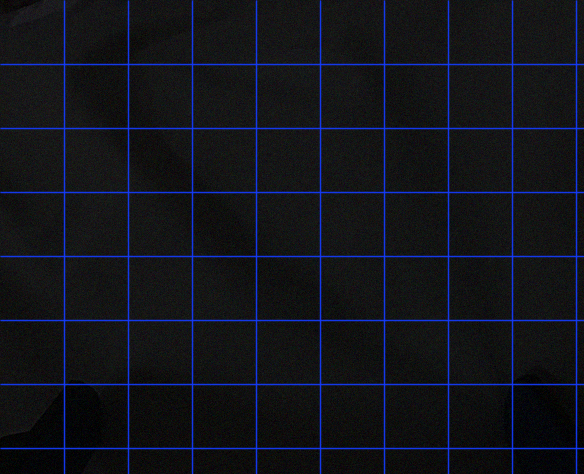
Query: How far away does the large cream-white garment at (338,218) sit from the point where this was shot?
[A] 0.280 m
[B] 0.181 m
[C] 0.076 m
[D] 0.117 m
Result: D
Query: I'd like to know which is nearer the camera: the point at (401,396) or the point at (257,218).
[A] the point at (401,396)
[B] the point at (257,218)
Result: A
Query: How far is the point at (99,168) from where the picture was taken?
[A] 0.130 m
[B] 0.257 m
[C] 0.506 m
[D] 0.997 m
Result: A
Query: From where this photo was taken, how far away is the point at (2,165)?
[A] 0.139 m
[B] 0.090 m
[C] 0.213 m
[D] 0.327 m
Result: A
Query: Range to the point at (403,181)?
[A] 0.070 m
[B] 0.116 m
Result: B
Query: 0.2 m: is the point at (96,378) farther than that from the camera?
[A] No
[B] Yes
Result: A
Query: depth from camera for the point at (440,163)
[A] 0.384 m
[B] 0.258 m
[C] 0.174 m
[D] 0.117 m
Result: D
